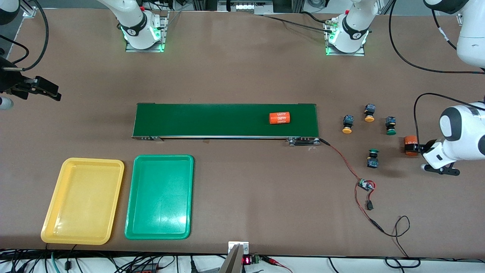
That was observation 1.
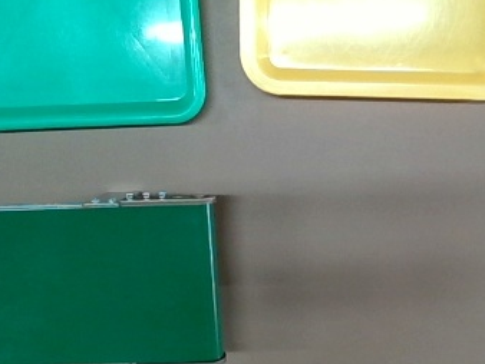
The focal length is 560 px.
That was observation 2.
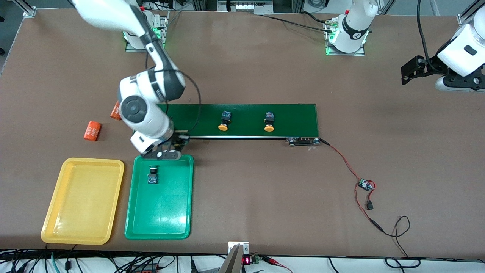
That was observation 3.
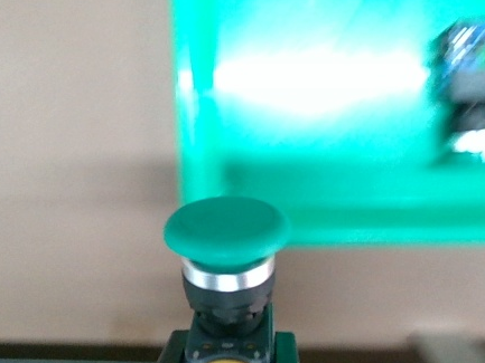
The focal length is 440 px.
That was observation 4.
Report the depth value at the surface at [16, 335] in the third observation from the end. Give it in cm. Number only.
53.8
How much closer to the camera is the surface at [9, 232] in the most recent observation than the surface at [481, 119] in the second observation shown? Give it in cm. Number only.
22.5
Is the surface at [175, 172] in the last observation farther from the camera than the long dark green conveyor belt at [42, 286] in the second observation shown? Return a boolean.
false
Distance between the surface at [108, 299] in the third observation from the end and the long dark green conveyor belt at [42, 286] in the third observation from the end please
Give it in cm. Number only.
6.0
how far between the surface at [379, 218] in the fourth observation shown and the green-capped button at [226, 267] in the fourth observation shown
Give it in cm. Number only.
16.5
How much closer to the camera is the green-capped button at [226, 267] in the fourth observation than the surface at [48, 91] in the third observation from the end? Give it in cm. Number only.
45.6
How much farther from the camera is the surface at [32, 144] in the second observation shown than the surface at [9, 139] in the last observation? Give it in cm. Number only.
30.0
